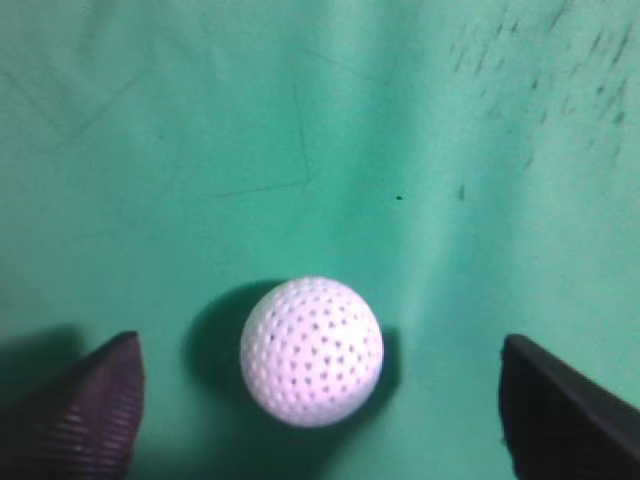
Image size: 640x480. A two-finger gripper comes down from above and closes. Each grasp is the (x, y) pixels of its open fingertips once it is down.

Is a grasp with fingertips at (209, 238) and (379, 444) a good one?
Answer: Yes

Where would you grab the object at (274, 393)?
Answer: [[216, 310], [412, 342]]

